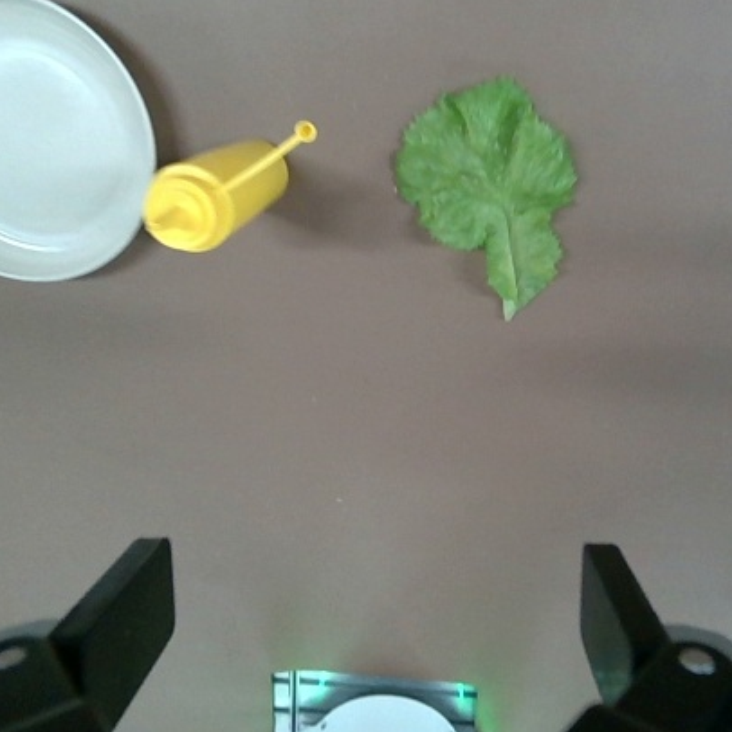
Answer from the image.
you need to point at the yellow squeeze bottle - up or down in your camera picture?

The gripper should go up.

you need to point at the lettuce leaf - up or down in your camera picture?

The gripper should go up.

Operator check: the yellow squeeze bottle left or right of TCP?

Left, as far as I can tell.

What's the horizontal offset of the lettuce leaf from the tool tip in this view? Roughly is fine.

About 2 inches to the right, I think.

